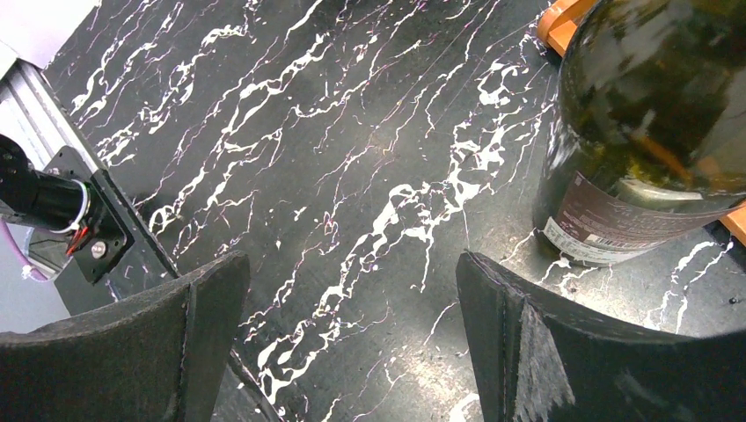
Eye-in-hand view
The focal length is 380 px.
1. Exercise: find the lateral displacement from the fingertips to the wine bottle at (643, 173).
3.5 inches right
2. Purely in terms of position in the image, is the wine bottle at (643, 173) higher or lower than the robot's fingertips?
higher
